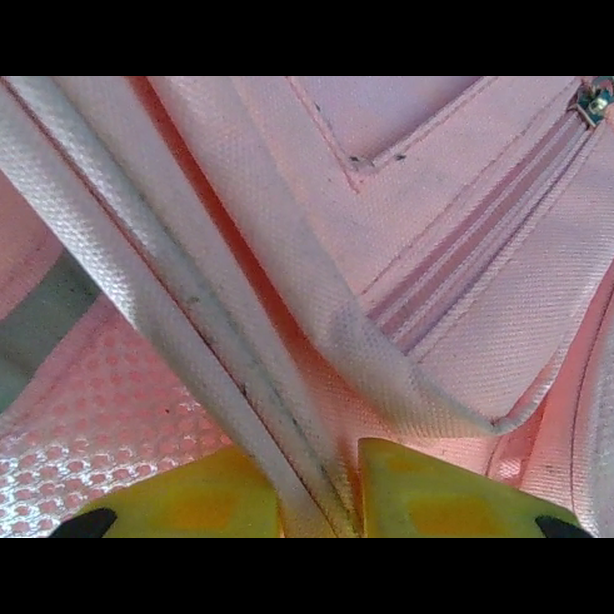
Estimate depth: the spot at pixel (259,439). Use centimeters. 7.6 centimetres
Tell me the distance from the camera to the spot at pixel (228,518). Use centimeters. 6.5 centimetres
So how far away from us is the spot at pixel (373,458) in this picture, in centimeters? 8.0 centimetres
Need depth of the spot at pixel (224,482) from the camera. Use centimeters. 7.3 centimetres
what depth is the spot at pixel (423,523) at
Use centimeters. 6.4 centimetres
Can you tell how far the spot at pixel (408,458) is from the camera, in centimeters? 7.9 centimetres
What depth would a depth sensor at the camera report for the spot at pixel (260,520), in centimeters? 6.4 centimetres
